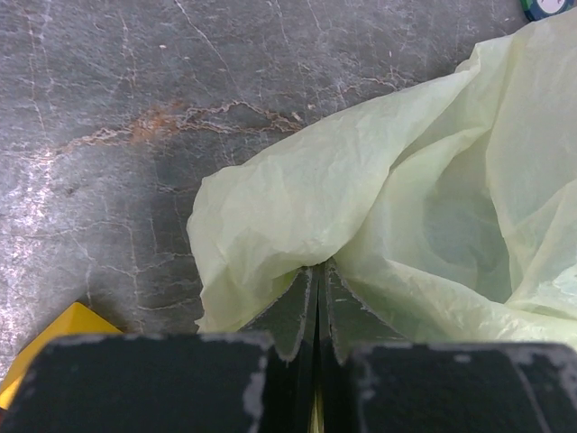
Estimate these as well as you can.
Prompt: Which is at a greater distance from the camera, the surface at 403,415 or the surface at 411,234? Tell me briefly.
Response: That would be the surface at 411,234.

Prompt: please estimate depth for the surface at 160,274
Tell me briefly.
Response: Depth: 0.144 m.

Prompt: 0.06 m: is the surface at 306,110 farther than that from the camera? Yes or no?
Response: yes

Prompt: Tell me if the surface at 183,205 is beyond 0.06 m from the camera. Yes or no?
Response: yes

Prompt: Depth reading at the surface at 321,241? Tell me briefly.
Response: Looks like 0.115 m.

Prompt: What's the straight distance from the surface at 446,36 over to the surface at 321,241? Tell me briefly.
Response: About 0.122 m, straight-line.

